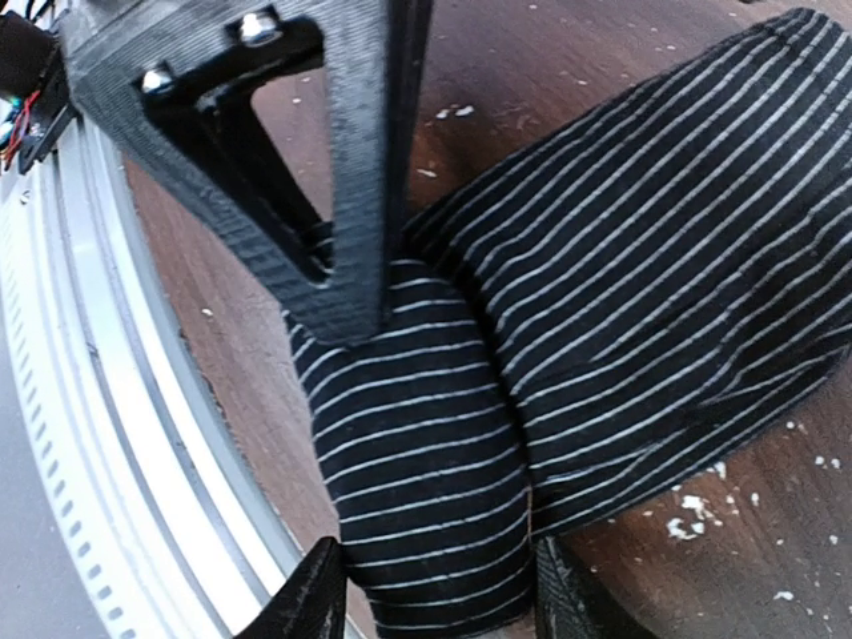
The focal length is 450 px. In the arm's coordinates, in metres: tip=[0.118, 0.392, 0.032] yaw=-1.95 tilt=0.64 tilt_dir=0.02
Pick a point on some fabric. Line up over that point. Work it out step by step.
Fabric: at (629, 298)
Spot straight below the gripper: (439, 559)
Error right in the picture: about 0.044 m
Error up in the picture: about 0.057 m
Picture right, in the arm's axes = (cos(yaw), sin(yaw)) = (cos(-1.95), sin(-1.95)) = (-0.370, -0.929)
Picture up, in the arm's axes = (-sin(yaw), cos(yaw)) = (0.929, -0.370)
Move = error right * picture right + error up * picture up = 0.044 * (-0.370, -0.929) + 0.057 * (0.929, -0.370) = (0.037, -0.062) m
New position = tip + move = (0.118, 0.392) + (0.037, -0.062) = (0.155, 0.330) m
Distance to move = sqrt(0.037^2 + (-0.062)^2) = 0.072 m
Lined up before moving (within 0.02 m)? 0.072 >= 0.02, so no
